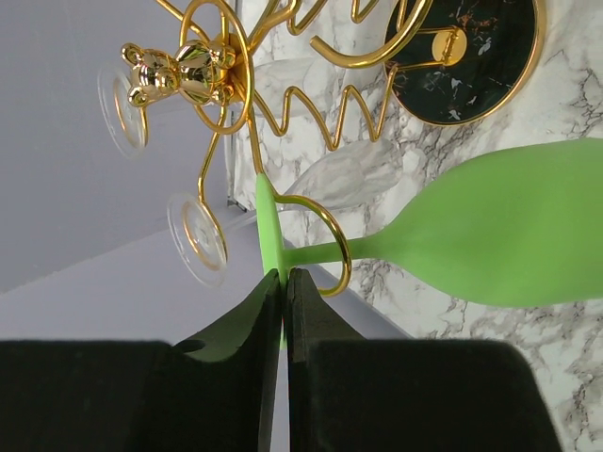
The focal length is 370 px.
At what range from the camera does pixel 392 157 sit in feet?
1.550

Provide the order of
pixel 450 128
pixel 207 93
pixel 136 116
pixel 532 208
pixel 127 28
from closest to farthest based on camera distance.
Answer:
1. pixel 532 208
2. pixel 207 93
3. pixel 136 116
4. pixel 450 128
5. pixel 127 28

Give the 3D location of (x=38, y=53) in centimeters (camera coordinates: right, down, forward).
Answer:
(-33.9, -22.6, 46.5)

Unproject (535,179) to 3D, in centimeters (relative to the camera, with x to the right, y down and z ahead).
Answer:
(9.6, -2.2, 15.3)

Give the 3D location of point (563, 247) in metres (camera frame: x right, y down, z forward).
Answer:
(0.103, 0.006, 0.145)

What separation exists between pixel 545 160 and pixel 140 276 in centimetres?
63.1

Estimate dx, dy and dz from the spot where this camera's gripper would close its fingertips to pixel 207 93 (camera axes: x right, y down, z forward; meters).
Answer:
(-0.043, -0.089, 0.039)

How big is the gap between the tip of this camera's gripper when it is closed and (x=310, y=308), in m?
0.051

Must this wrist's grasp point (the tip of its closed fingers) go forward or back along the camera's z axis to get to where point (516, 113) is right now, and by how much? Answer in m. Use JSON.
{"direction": "forward", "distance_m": 0.209}

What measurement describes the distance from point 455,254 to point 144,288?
581mm

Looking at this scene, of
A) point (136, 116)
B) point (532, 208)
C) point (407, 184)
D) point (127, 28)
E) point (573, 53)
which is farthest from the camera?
point (127, 28)

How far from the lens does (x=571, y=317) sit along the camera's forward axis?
387mm

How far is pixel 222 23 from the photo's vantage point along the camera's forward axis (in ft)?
0.595

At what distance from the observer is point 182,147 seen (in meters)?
0.687

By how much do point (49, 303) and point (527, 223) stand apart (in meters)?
0.658

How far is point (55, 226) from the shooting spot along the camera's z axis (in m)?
0.589

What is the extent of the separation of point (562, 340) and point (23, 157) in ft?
2.365

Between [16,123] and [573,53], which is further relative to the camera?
[16,123]

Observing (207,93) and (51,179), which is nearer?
(207,93)

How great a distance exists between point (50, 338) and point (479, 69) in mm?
640

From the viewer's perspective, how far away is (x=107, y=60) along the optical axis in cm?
52.5

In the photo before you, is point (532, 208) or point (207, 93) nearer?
point (532, 208)

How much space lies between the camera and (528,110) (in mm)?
350

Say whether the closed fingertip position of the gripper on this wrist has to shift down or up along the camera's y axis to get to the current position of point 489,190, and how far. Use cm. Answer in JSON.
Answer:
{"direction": "up", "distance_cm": 3.5}

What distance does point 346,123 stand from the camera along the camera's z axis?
20.05 inches

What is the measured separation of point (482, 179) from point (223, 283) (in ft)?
1.811

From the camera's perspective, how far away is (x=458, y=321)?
48.9 cm
